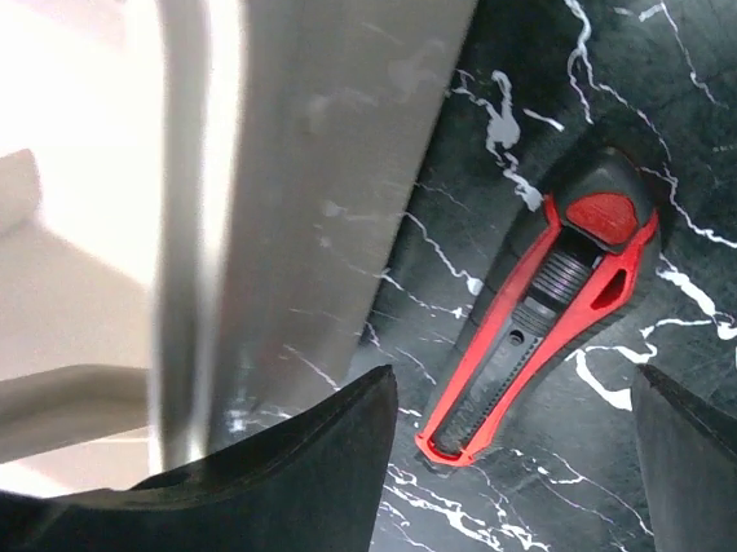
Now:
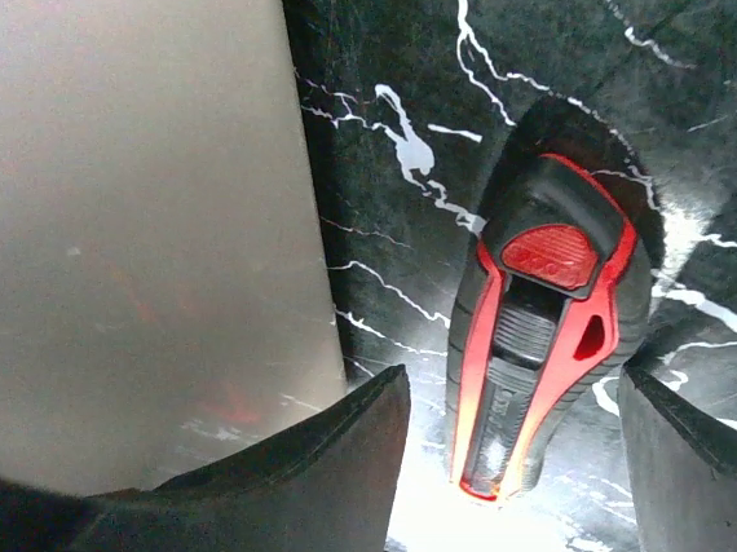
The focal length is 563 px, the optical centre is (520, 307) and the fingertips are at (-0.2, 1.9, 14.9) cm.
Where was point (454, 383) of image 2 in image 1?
[474, 324]
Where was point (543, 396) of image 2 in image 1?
[553, 340]
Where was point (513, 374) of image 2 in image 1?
[536, 315]
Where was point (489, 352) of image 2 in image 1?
[522, 293]
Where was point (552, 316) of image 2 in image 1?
[587, 266]
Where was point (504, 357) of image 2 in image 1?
[536, 297]
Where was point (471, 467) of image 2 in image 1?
[445, 423]
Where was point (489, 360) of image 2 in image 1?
[520, 300]
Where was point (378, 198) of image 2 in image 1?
[456, 160]
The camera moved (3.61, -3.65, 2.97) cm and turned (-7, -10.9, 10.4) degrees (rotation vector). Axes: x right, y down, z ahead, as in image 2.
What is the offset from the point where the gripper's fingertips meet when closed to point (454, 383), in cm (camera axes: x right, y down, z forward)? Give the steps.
In image 1: (474, 324)
Lens distortion: small
With the camera's turn undone = (474, 324) rotated by (7, 10.9, -10.4) degrees = (579, 253)
Parallax in y = 253 - 383 = -130 px
Pixels from centre = 253 - 307 = -54 px
Depth = (focal length * move down - pixels from centre * move ahead) / parallax = (563 * (-3.65) - (-54) * 2.97) / (-130) = (-2054.95 - (-160.38)) / (-130) = -1894.57 / (-130) = 14.6 cm
Right of the camera = (x - centre x) * depth / focal length = (454 - 520) * 14.6 / 563 = -1.7 cm
Down from the camera = (y - centre y) * depth / focal length = (383 - 307) * 14.6 / 563 = 2.0 cm
From the fingertips = (right, down, depth) - fingertips = (-1.7, 2.0, 14.6) - (-0.2, 1.9, 14.9) = (-1.5, 0.1, -0.3) cm
Between the fingers? yes
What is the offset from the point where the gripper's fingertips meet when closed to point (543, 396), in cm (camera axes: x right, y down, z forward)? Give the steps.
In image 1: (553, 340)
Lens distortion: small
With the camera's turn undone = (553, 340) rotated by (7, 10.9, -10.4) degrees = (662, 255)
Parallax in y = 255 - 396 = -141 px
Pixels from centre = 255 - 307 = -52 px
Depth = (focal length * move down - pixels from centre * move ahead) / parallax = (563 * (-3.65) - (-52) * 2.97) / (-141) = (-2054.95 - (-154.44)) / (-141) = -1900.51 / (-141) = 13.5 cm
Right of the camera = (x - centre x) * depth / focal length = (543 - 520) * 13.5 / 563 = 0.6 cm
Down from the camera = (y - centre y) * depth / focal length = (396 - 307) * 13.5 / 563 = 2.1 cm
From the fingertips = (right, down, depth) - fingertips = (0.6, 2.1, 13.5) - (-0.2, 1.9, 14.9) = (0.8, 0.2, -1.4) cm
Between the fingers? yes
